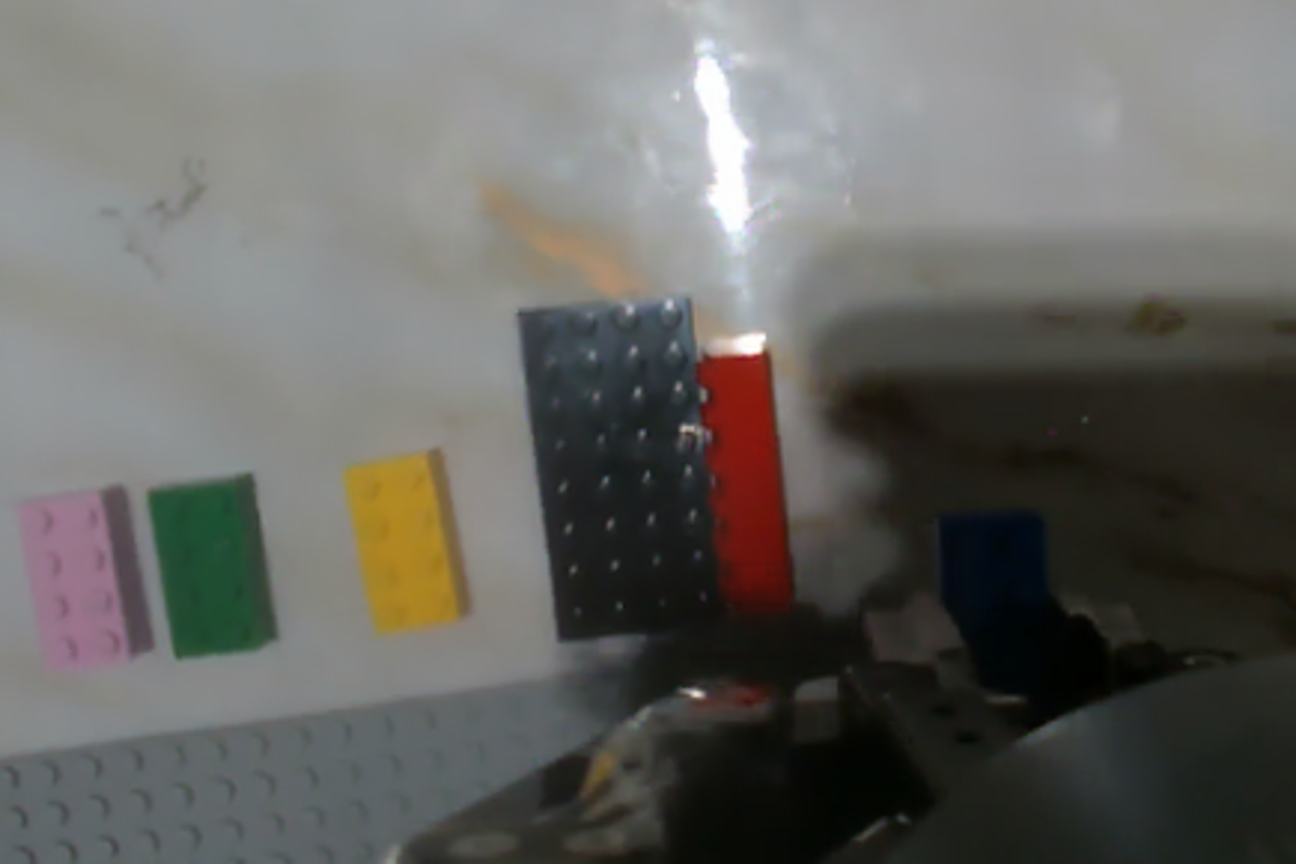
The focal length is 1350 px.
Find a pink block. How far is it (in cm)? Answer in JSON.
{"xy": [75, 534], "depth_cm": 24.8}
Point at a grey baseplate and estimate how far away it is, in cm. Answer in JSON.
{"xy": [302, 791], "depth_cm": 25.7}
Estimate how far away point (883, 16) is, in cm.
24.9
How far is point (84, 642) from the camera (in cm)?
24.9
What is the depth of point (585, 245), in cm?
25.2
